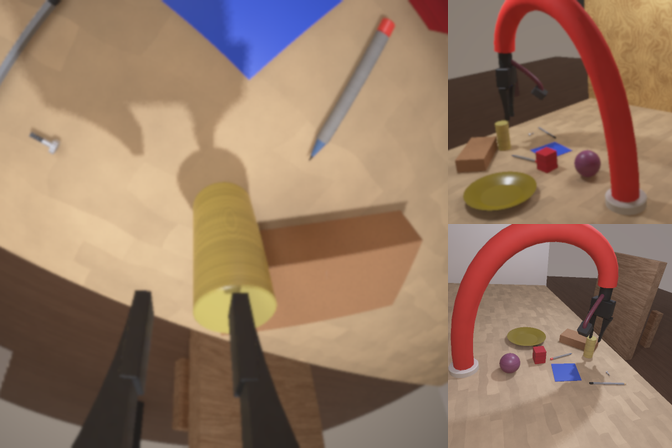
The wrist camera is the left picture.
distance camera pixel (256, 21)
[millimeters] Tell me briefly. Roughly 130mm.
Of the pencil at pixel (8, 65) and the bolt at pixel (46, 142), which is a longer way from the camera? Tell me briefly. The bolt is the more distant one.
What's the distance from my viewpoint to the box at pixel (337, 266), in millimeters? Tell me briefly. Maybe 198mm.
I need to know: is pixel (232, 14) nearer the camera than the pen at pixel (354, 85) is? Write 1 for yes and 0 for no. 1
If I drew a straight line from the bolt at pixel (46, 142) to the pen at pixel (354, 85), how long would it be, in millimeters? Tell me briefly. I'd say 190mm.
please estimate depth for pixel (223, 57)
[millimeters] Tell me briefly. Close to 144mm.
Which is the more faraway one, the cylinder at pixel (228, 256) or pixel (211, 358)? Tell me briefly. Pixel (211, 358) is farther.
